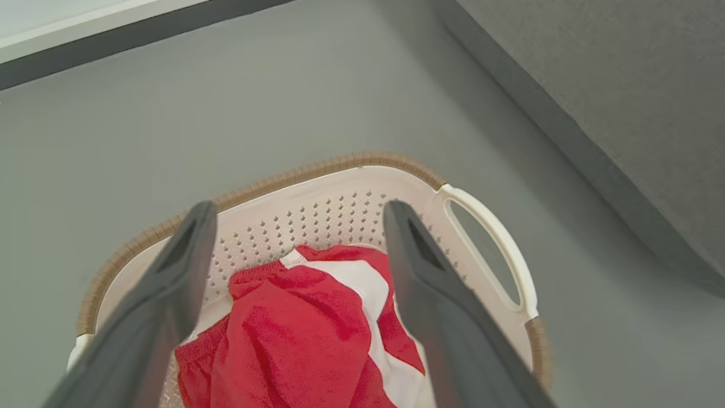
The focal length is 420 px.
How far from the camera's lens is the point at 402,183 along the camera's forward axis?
36.8 centimetres

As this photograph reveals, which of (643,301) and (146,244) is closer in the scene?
(146,244)

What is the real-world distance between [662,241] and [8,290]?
26.43 inches

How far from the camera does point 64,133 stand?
0.479 m

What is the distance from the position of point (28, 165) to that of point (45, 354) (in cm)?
23.6

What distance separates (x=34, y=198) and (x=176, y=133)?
18.4 cm

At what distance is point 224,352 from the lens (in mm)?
343

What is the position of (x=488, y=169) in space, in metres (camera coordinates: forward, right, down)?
(0.544, 0.155, -0.044)

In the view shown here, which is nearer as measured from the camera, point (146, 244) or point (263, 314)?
point (146, 244)

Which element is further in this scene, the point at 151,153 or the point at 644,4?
the point at 151,153

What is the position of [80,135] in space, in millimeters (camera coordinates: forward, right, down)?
(480, -356, -88)

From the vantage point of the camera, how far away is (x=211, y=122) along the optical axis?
1.701 feet

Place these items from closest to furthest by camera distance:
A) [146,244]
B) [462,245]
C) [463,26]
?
[146,244] < [462,245] < [463,26]

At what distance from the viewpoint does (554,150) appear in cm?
56.3

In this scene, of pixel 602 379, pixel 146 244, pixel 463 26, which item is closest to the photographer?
pixel 146 244

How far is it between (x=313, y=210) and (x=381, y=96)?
259 millimetres

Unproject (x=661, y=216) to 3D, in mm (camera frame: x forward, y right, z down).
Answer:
(419, 276, 12)

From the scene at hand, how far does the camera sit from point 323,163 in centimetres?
34.0

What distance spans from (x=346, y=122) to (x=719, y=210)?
0.374m

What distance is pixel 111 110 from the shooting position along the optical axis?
0.503m

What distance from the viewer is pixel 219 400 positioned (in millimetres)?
330

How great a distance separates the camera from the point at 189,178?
1.569ft

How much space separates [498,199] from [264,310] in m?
0.317
